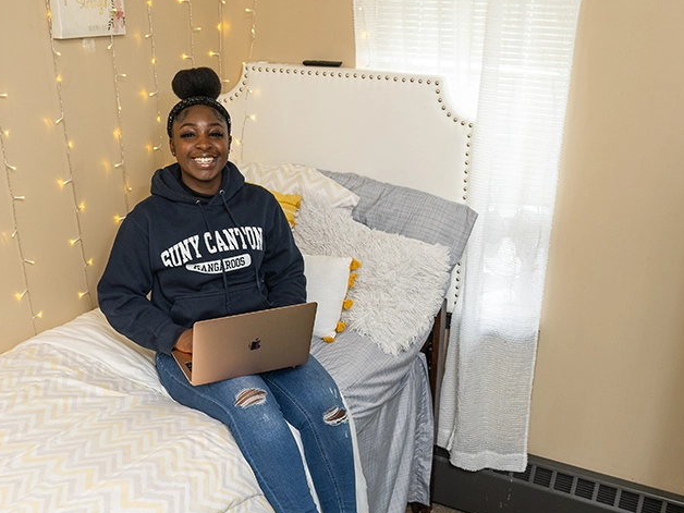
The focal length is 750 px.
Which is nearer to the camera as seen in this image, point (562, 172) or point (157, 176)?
point (157, 176)

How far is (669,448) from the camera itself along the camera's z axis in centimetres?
219

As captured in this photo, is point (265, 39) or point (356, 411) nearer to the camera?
point (356, 411)

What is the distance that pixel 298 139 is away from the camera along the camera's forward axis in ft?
7.88

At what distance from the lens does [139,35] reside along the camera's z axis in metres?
2.23

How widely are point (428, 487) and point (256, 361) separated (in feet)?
3.06

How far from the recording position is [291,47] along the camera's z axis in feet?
7.99

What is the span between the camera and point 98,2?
6.65 feet

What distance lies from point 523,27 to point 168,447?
1.39 m

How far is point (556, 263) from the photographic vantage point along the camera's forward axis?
2195 mm

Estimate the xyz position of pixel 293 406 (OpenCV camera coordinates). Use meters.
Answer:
(-0.11, 0.34, 1.68)

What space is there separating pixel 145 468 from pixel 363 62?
143 cm

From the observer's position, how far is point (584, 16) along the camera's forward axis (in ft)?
6.54

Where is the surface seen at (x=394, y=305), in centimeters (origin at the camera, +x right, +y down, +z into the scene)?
(14, 13, 203)

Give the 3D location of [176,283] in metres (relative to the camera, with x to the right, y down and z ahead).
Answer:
(-0.39, 0.06, 1.76)

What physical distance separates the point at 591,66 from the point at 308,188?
85cm

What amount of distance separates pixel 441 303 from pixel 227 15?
123 centimetres

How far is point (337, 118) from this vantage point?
7.63 feet

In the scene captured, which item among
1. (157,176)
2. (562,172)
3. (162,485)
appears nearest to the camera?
(162,485)

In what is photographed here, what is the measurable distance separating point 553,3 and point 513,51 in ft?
0.50

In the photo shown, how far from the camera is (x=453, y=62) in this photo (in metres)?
2.17

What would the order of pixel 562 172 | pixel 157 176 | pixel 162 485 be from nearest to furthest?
1. pixel 162 485
2. pixel 157 176
3. pixel 562 172

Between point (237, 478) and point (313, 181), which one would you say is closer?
point (237, 478)
